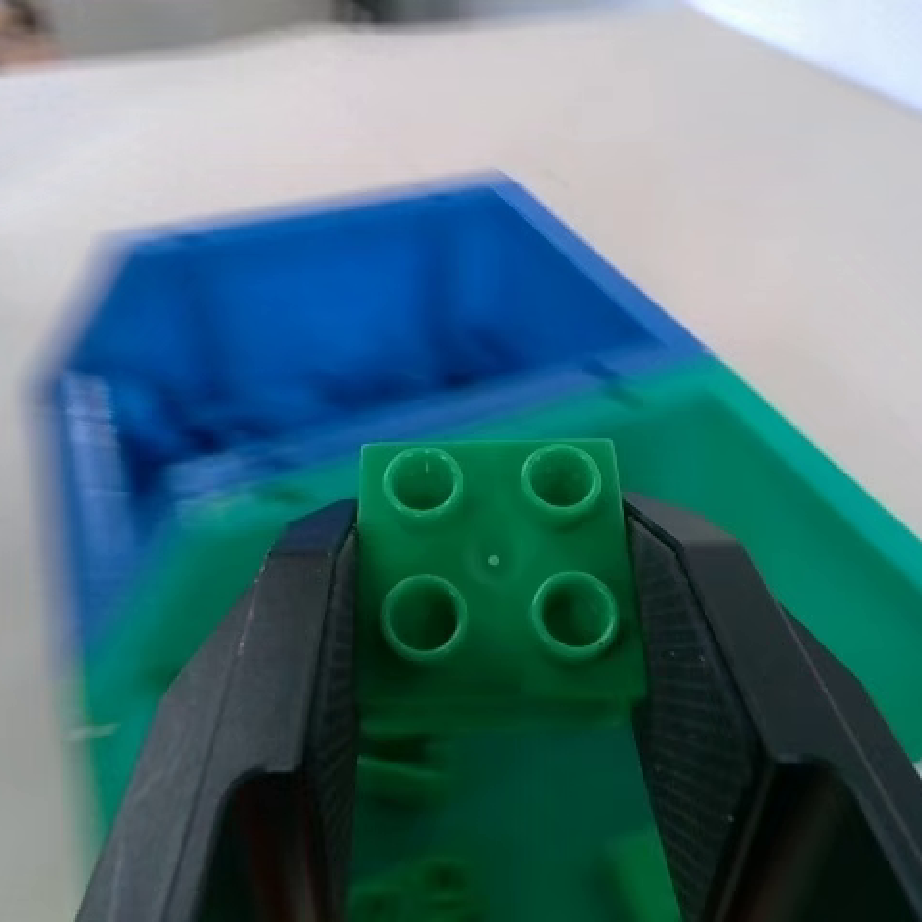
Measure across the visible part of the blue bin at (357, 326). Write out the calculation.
Real size ≈ 16.9 cm
Opposite edges: (59, 468), (566, 228)
Size in pixels = √((566 − 59)² + (468 − 228)²) = 561 px
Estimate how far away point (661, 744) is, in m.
0.073
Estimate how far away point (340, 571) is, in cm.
7.6
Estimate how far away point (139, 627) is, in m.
0.153
